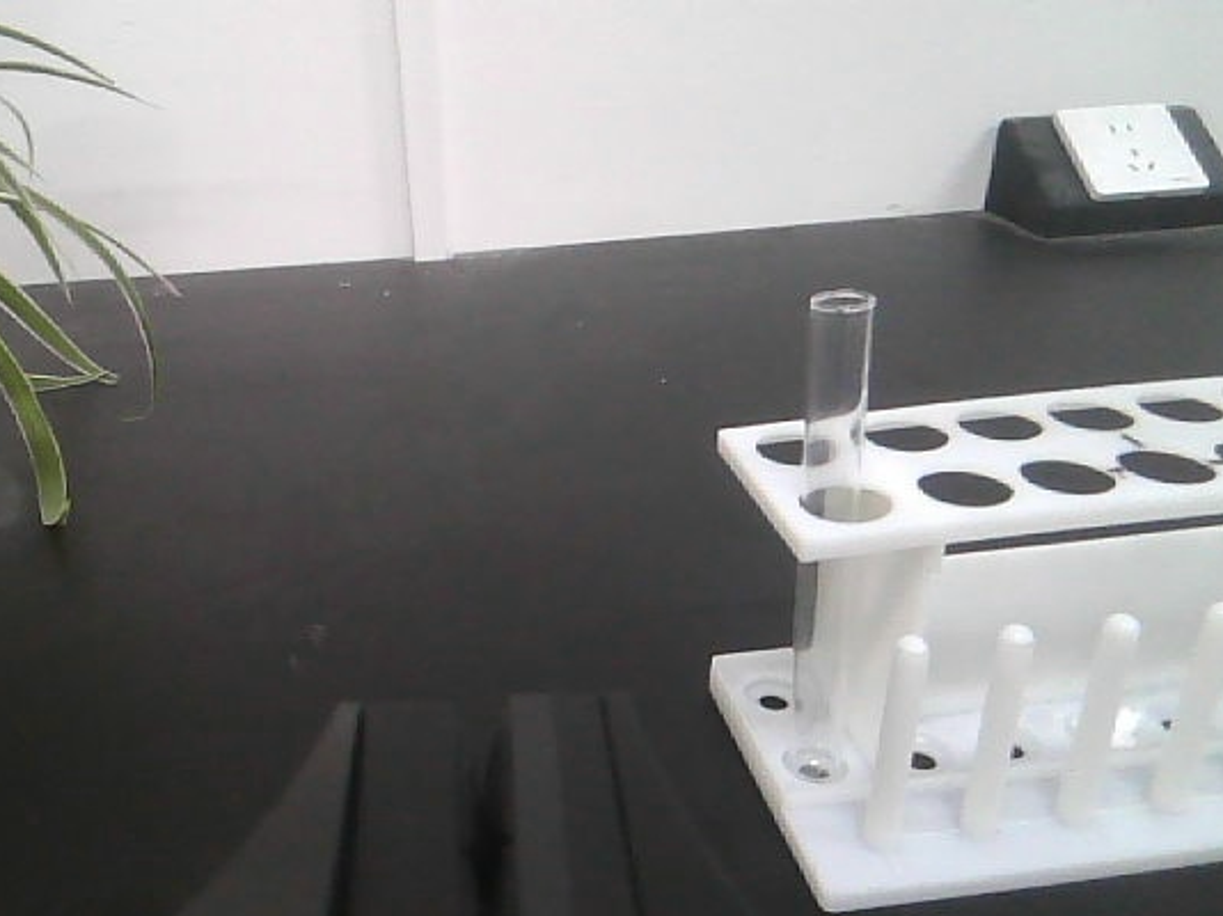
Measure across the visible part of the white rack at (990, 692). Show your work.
Actual size ≈ 13.8 cm
Endpoints: (958, 404), (1013, 887)
Size in the image = √((1013 − 958)² + (887 − 404)²) = 486 px
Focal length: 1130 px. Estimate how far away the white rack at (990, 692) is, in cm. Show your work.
Distance = focal length × actual size / size in the image = 1130 × 13.8 / 486 = 32.1 cm
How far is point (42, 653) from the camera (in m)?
0.417
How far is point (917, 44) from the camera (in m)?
0.818
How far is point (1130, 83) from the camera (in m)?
0.848
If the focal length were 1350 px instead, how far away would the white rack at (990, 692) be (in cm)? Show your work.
Distance = focal length × actual size / size in the image = 1350 × 13.8 / 486 = 38.3 cm
